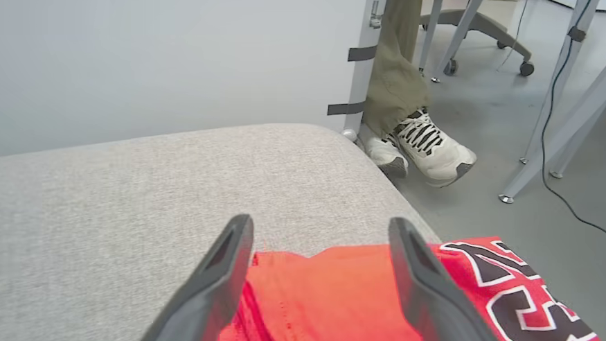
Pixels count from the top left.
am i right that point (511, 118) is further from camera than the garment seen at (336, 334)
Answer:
Yes.
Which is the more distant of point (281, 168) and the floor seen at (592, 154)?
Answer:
The floor seen at (592, 154).
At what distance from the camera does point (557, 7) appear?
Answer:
Approx. 2.665 meters.
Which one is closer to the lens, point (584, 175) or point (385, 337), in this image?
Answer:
Point (385, 337).
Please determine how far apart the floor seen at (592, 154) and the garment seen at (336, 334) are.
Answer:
Approx. 1.559 meters.
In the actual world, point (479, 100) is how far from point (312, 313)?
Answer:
Approx. 1.622 meters.
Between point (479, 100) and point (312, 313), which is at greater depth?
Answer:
Point (479, 100).
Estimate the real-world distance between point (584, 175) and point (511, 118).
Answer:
Approx. 0.364 meters.
